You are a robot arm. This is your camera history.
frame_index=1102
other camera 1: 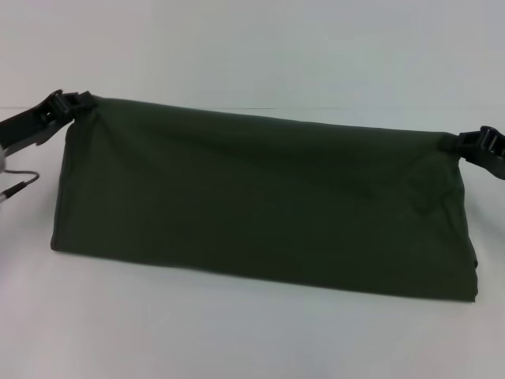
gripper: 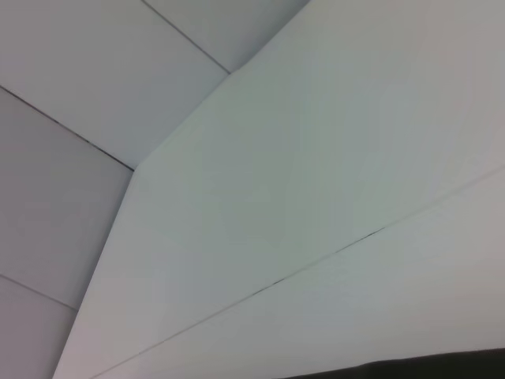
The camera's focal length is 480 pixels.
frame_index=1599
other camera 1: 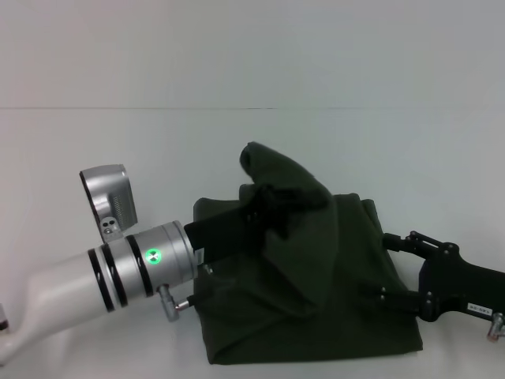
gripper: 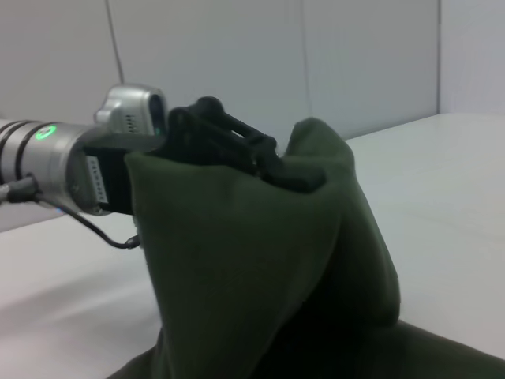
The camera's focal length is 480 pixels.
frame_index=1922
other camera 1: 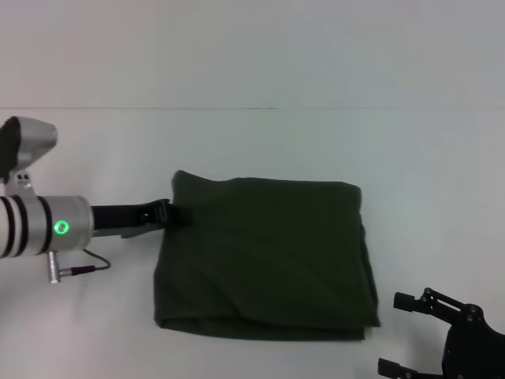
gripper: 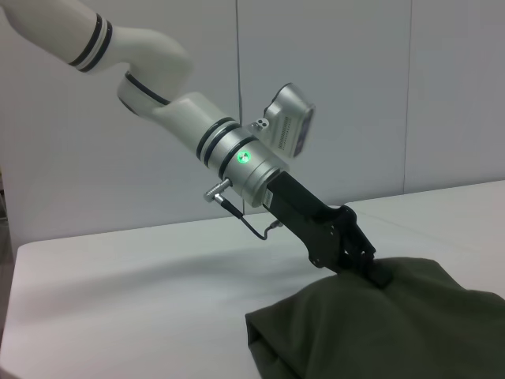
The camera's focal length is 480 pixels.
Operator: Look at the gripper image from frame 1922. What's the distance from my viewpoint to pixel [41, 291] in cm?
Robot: 57.6
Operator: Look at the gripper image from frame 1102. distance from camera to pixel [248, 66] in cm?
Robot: 93.8
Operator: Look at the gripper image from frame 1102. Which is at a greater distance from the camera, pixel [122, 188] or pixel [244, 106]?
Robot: pixel [122, 188]
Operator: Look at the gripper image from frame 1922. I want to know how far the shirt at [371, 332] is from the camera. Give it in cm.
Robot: 43.3
